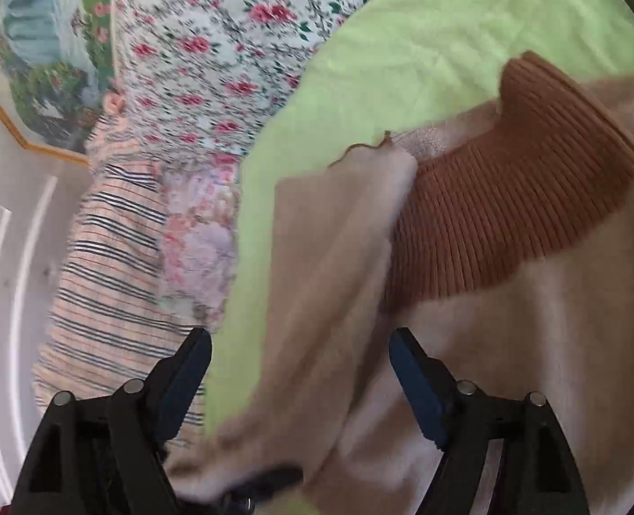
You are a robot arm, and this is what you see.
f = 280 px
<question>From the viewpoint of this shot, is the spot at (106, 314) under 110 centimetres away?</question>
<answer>yep</answer>
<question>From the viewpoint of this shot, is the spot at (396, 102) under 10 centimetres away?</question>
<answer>nope</answer>
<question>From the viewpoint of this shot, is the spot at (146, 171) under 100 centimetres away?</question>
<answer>yep</answer>
